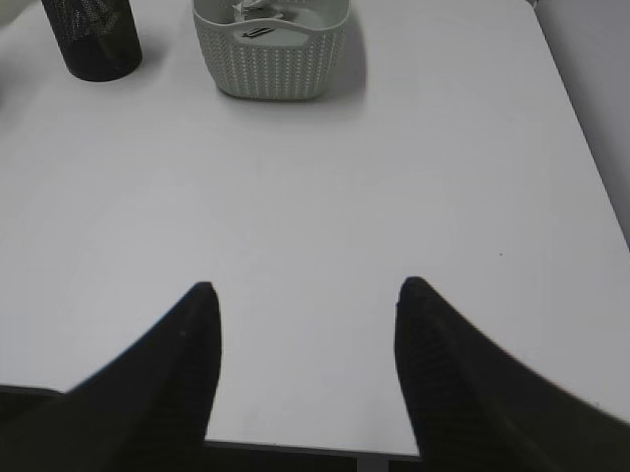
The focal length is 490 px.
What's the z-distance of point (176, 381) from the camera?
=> about 87 millimetres
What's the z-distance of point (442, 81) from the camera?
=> about 532 millimetres
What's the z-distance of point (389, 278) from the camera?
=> about 383 millimetres
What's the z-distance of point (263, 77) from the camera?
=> about 463 millimetres
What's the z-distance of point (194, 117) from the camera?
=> about 476 millimetres
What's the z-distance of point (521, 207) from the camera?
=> about 434 millimetres
